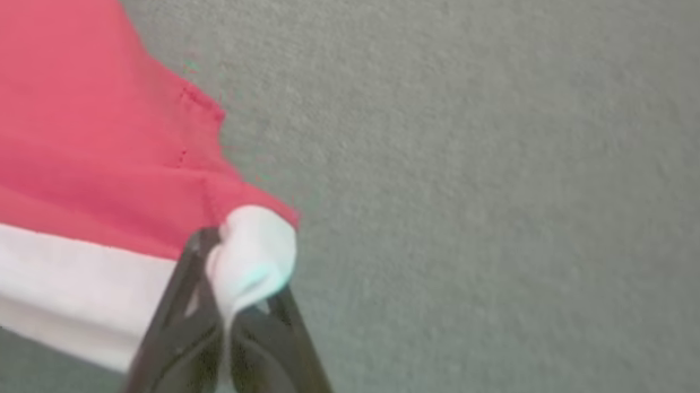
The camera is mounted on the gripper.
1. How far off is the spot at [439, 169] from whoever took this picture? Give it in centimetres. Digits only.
26.1
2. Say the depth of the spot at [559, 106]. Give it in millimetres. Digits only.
308
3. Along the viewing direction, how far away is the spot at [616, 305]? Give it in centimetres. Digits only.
26.7
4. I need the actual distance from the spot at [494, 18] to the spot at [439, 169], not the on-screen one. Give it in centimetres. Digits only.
11.0
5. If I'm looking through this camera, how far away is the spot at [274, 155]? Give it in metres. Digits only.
0.232
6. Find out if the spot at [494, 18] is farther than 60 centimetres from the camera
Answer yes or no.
no
